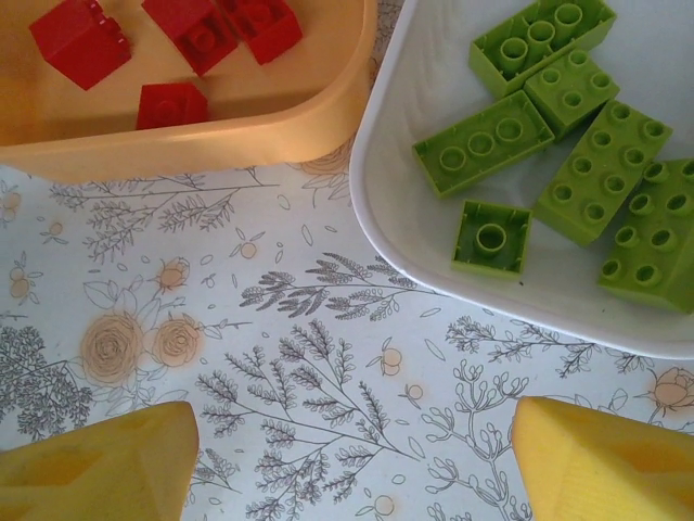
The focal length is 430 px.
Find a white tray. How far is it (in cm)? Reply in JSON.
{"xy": [427, 89], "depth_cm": 23.0}
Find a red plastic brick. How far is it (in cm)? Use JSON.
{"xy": [82, 42], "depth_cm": 25.6}
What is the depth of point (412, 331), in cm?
21.6
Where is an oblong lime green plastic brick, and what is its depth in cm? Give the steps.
Position in the image: (506, 132)
Edge pixels: (426, 173), (539, 115)
Size in pixels = sqrt((539 - 426)^2 + (173 - 115)^2) = 127 px
Physical size: about 6.2 cm
Distance = focal length * physical size / size in pixels = 430 * 6.2 / 127 = 21.0 cm
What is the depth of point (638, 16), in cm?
22.7
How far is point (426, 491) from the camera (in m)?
0.199
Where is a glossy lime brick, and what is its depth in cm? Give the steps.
Position in the image: (601, 173)
Edge pixels: (559, 232), (642, 114)
Size in pixels = sqrt((642 - 559)^2 + (232 - 114)^2) = 144 px
Physical size: about 6.6 cm
Distance = focal length * physical size / size in pixels = 430 * 6.6 / 144 = 19.7 cm
